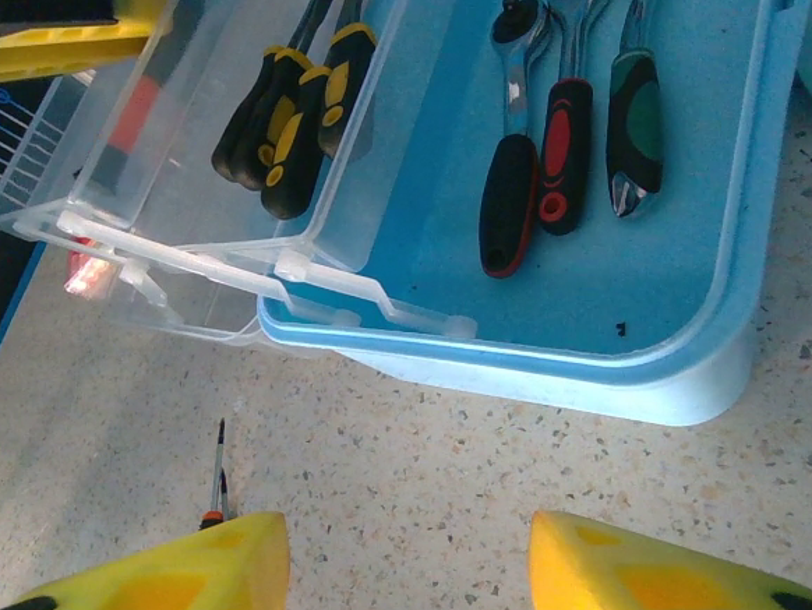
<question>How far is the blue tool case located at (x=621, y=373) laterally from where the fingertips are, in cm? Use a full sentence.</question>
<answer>The side offset from the fingertips to the blue tool case located at (x=621, y=373) works out to 4.4 cm right.</answer>
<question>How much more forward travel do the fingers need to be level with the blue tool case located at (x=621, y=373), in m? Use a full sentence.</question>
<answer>Looking down the gripper's axis, the fingertips are behind the blue tool case located at (x=621, y=373) by 0.029 m.</answer>
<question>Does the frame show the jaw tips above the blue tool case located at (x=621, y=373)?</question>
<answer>No.</answer>
